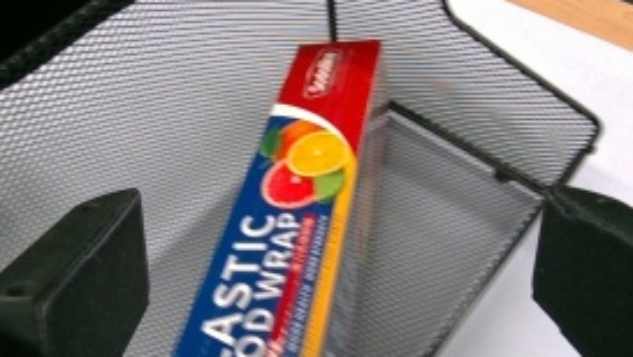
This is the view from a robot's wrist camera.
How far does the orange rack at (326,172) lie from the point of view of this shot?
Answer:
Can't see any orange rack
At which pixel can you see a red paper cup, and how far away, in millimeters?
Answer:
Not found
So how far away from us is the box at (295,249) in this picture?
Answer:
198 mm
